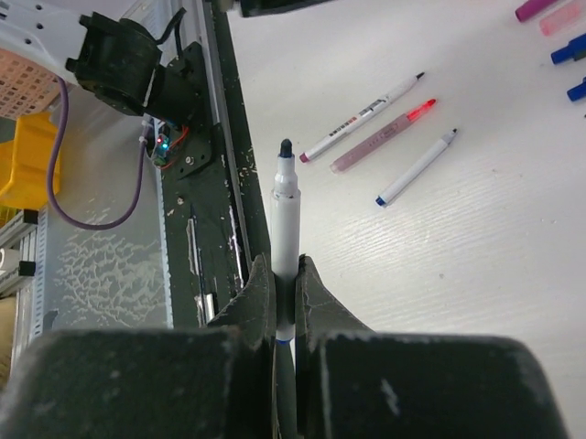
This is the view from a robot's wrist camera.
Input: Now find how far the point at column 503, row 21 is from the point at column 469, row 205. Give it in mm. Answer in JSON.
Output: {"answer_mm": 150}
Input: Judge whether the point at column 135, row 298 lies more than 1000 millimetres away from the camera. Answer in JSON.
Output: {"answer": false}
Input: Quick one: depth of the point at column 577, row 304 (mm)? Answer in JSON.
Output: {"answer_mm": 223}
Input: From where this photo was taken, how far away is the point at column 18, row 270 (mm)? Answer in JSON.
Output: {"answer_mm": 656}
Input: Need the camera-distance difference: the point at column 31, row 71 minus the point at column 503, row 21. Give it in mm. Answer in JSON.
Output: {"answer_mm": 413}
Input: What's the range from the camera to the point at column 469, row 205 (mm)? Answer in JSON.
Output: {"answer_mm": 270}
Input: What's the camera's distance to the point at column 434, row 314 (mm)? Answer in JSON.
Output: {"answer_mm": 270}
